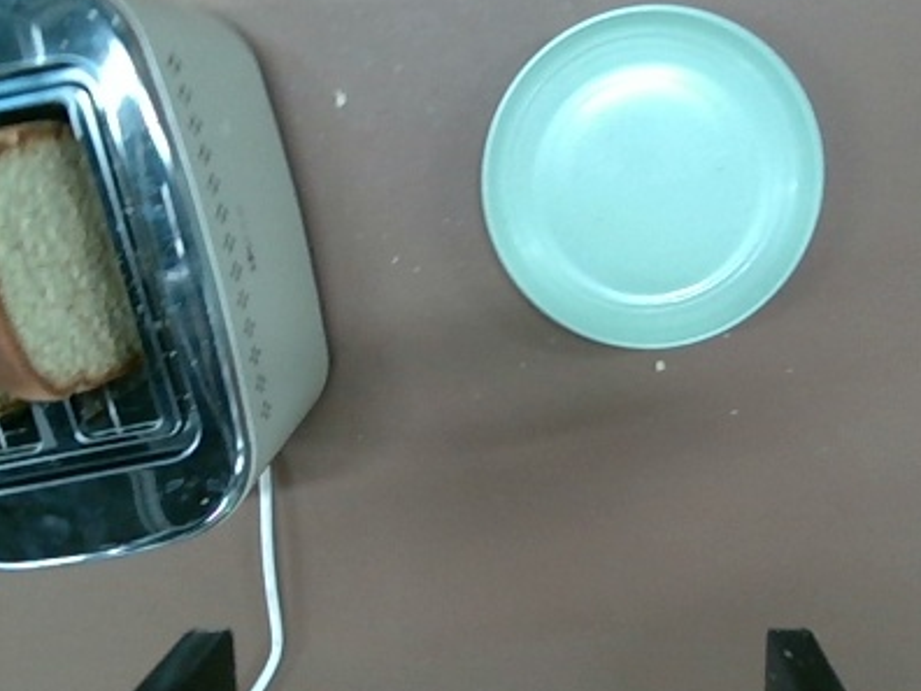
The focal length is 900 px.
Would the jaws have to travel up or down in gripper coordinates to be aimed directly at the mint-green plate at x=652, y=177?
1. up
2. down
1. up

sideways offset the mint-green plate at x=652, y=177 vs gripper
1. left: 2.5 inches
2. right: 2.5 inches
2. right: 2.5 inches

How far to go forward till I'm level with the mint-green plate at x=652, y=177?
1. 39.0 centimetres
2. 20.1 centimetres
1. 39.0 centimetres

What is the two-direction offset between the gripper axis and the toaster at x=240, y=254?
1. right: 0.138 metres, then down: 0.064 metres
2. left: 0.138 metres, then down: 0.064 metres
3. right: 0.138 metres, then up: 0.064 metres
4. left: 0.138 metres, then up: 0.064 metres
4. left: 0.138 metres, then up: 0.064 metres

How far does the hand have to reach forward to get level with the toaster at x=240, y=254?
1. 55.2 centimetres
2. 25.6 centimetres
2. 25.6 centimetres

